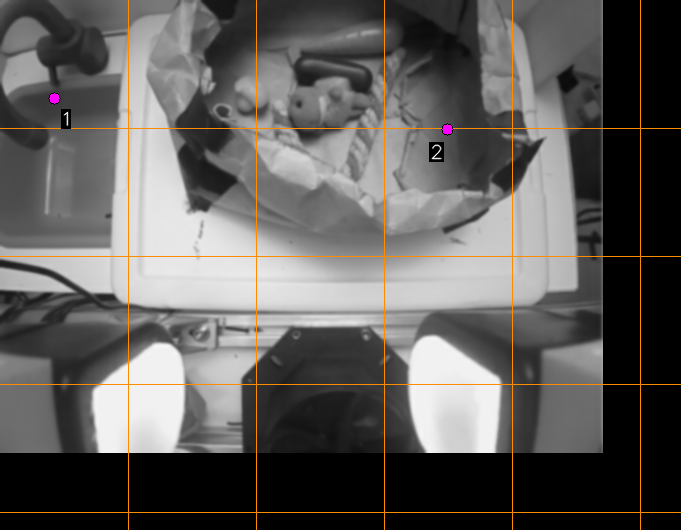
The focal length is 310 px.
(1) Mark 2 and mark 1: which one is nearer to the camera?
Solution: mark 2
